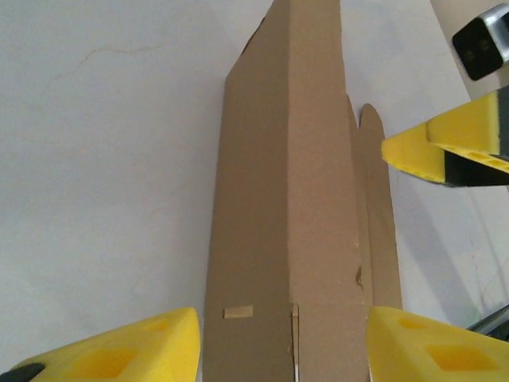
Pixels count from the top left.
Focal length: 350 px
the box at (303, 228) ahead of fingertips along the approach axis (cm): 12.0
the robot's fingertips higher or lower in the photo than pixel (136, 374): higher
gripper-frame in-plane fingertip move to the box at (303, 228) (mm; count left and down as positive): -14, 42
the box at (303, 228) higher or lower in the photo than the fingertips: higher
